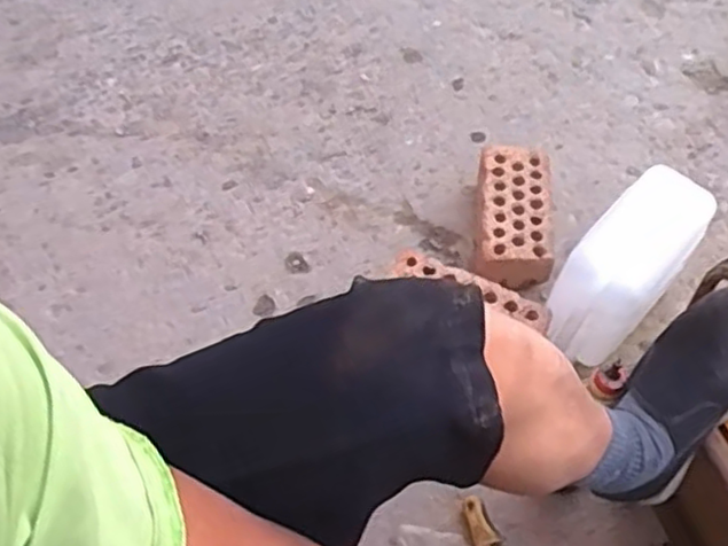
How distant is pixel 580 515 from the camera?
94.3 cm

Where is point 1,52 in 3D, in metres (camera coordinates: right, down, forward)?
(-0.677, -0.413, 1.485)

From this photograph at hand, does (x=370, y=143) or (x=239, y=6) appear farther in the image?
(x=239, y=6)

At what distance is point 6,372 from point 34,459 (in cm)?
3.1

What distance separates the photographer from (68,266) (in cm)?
120.0

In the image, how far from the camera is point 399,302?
15.59 inches

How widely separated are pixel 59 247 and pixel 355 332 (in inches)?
37.58

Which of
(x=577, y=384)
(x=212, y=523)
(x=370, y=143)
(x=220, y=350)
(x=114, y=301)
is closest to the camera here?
(x=212, y=523)

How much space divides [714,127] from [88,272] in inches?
45.84

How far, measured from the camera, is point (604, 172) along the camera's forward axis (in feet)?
4.344

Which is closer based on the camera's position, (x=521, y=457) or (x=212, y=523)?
(x=212, y=523)

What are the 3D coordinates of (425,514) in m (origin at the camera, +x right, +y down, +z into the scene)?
(0.079, 0.306, 0.945)

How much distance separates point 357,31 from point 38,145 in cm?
64.4

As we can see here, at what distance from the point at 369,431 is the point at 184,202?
0.960 metres

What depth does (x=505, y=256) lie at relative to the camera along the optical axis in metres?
1.105

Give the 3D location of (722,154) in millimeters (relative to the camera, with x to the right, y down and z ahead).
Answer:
(677, -223, 1394)

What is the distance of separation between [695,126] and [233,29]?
3.045 ft

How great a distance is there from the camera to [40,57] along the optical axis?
4.909ft

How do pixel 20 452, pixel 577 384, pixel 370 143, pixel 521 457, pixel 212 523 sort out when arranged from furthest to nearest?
pixel 370 143 > pixel 577 384 > pixel 521 457 > pixel 212 523 > pixel 20 452

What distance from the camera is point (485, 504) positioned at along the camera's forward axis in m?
0.947

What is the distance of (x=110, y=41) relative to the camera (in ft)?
5.013

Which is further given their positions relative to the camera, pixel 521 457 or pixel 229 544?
pixel 521 457

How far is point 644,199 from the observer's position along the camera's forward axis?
1.028 metres
